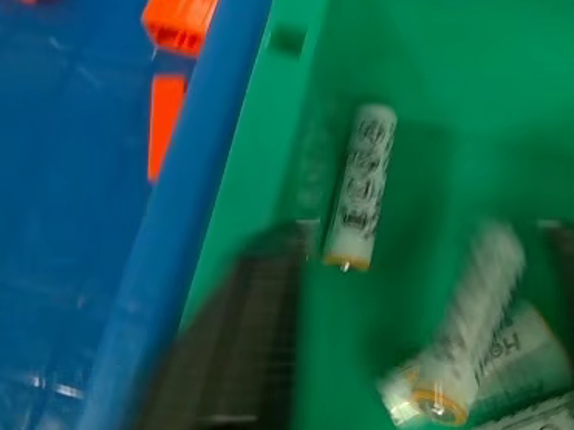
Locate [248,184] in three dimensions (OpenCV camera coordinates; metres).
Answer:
(-0.007, -0.006, 0.115)

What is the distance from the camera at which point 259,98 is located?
0.394 feet

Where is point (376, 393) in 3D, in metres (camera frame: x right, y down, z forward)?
(0.026, 0.052, 0.179)

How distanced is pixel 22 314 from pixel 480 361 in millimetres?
139

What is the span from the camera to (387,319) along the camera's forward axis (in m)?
0.183

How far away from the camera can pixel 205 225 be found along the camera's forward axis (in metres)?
0.127

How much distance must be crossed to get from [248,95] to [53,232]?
0.372 ft

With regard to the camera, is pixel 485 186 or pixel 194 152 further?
pixel 485 186

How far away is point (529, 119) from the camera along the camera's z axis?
0.177 metres

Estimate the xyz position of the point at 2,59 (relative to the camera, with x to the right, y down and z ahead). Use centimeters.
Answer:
(-10.2, -5.6, 22.5)

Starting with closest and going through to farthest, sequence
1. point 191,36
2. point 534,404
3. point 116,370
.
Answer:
point 116,370 → point 534,404 → point 191,36

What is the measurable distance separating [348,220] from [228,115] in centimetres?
6.0

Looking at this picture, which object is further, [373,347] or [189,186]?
[373,347]

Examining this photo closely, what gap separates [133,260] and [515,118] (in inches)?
4.68

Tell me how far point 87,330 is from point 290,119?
4.41 inches

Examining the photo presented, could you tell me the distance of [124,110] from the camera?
21.5cm

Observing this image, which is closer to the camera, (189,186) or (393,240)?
(189,186)

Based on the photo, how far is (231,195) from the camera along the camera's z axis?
0.115 m

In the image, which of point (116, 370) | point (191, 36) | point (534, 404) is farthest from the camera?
point (191, 36)

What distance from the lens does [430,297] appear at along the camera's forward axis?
18.4 cm

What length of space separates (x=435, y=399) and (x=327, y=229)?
57 millimetres

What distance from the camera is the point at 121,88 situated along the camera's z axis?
21.7 cm

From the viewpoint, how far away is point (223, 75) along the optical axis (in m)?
0.136
